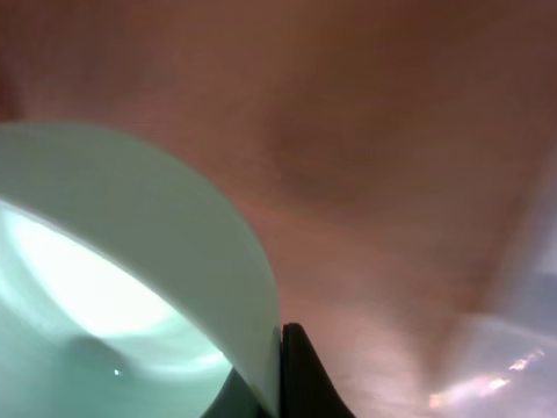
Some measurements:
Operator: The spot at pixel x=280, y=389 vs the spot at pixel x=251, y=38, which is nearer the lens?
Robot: the spot at pixel x=280, y=389
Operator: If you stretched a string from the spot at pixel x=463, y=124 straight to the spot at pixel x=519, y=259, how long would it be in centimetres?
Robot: about 9.0 cm
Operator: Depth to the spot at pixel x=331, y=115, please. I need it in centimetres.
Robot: about 20.5 cm
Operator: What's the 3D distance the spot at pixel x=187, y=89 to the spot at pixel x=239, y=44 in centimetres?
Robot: about 3.6 cm
